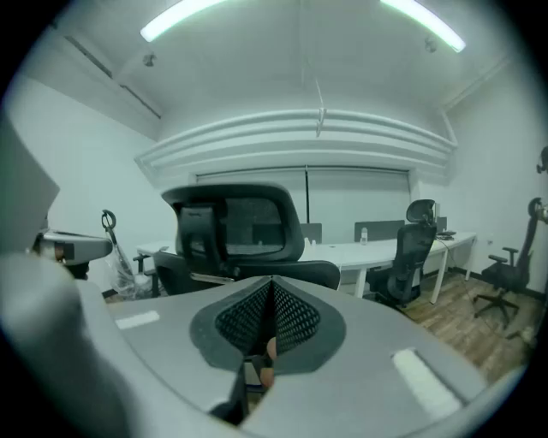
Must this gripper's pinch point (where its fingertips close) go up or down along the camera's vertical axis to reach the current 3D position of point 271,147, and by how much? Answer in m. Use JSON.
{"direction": "up", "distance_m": 0.917}

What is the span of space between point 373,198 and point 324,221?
812mm

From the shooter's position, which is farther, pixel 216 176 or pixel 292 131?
pixel 216 176

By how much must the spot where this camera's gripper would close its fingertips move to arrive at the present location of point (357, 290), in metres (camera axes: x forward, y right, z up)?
(0.743, 0.667, -0.543)

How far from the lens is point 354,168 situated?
159.3 cm

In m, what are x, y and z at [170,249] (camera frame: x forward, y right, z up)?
(1.119, -1.083, -0.349)

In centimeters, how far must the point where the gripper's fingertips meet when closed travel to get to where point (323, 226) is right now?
167.0

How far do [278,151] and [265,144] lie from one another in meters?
0.208

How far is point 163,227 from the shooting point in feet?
5.745

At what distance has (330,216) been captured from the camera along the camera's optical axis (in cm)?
163.4

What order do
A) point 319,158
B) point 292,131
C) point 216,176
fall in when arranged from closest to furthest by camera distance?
1. point 292,131
2. point 319,158
3. point 216,176

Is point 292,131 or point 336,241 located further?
point 336,241

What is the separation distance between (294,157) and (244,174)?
745mm

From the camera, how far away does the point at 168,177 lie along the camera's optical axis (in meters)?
1.771

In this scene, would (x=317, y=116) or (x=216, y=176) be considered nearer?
(x=317, y=116)

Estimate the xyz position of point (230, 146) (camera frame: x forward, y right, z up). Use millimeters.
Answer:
(1493, -561, 885)

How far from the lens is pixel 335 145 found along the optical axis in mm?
1411

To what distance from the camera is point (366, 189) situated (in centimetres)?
157.4

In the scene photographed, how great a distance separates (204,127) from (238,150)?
0.526 m

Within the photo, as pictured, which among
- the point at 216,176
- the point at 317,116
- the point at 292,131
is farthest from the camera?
the point at 216,176

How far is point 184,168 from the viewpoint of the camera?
1.736 metres

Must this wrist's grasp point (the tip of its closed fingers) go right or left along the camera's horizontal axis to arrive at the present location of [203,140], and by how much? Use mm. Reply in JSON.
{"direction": "left", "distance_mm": 847}

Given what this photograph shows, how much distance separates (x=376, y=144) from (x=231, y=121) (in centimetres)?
171.1

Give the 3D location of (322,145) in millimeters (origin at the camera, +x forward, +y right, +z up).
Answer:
(1430, 587, 876)

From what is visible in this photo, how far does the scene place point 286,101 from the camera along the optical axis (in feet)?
4.724

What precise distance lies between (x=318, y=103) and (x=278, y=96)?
0.572 meters

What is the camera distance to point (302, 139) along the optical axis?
1.380m
